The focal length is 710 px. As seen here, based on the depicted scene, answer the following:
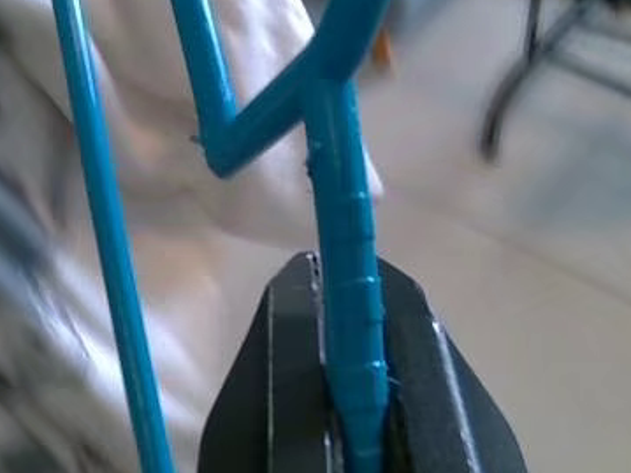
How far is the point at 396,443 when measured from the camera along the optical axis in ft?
0.23

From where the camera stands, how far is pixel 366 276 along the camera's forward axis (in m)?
0.07

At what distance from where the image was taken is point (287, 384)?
0.241 ft

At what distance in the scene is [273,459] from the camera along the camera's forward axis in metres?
0.07

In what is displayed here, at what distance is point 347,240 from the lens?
7.5cm

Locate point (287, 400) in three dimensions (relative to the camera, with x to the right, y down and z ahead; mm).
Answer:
(-3, 16, 72)

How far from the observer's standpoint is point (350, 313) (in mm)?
73

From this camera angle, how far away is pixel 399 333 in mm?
76

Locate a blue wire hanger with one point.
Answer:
(345, 210)

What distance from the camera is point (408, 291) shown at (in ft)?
0.27
